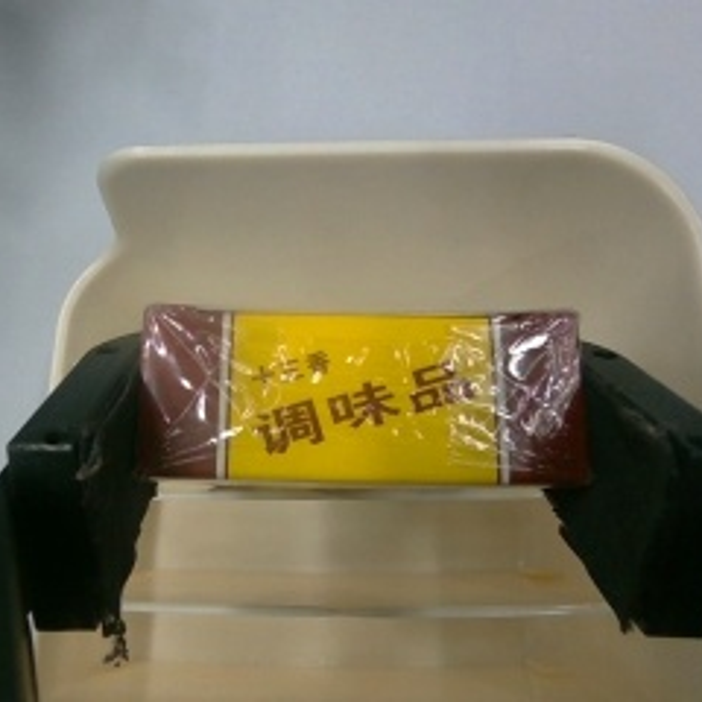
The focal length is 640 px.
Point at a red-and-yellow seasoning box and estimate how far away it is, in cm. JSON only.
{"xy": [293, 399], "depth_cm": 6.9}
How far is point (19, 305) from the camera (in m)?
0.22
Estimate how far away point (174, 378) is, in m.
0.07
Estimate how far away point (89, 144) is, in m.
0.24
